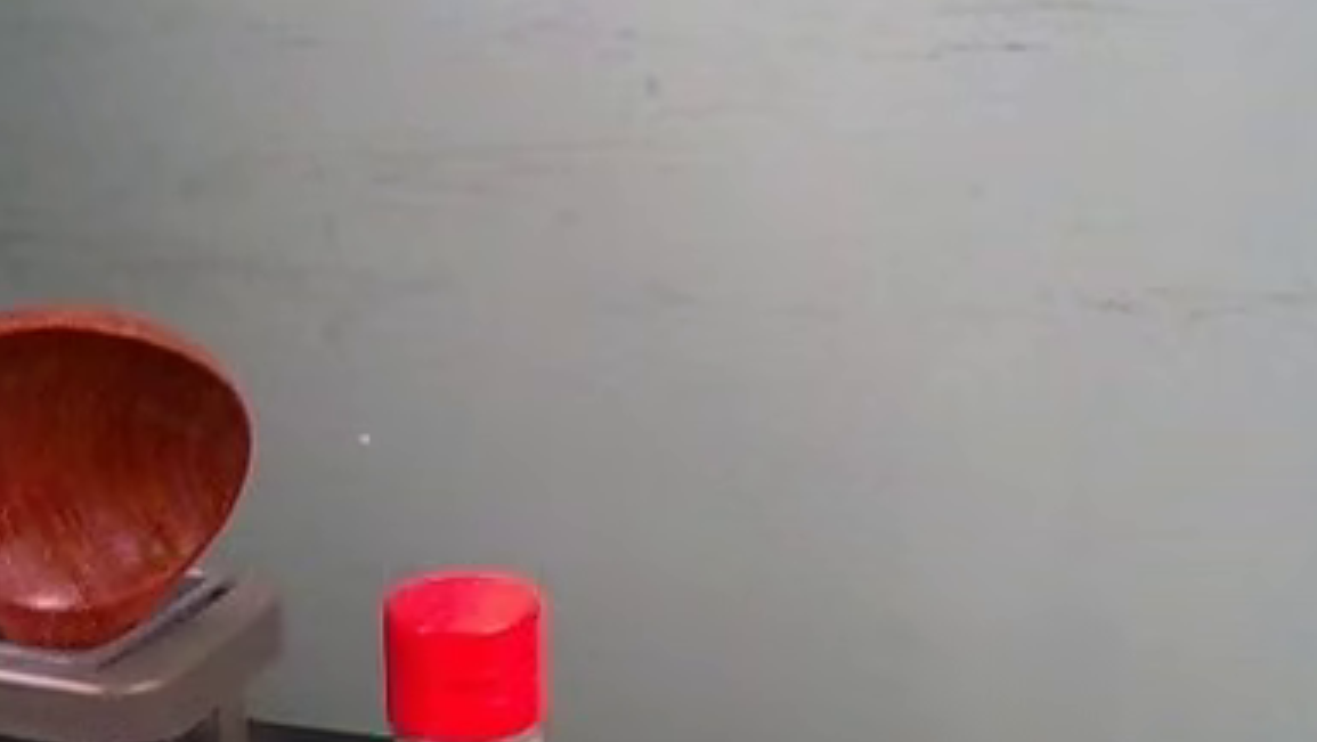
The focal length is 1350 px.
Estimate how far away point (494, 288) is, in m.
0.802
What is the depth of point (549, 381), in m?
0.813
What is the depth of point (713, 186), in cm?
74.6
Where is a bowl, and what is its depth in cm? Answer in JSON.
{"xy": [56, 446], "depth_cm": 22.4}
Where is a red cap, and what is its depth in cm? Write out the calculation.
Position in the image: (466, 634)
Edge pixels: (388, 659), (542, 659)
Size in pixels = 542 − 388 = 154 px
Real size ≈ 2.7 cm
Distance from the camera = focal length × real size ÷ size in pixels = 1350 × 2.7 ÷ 154 = 23.7 cm
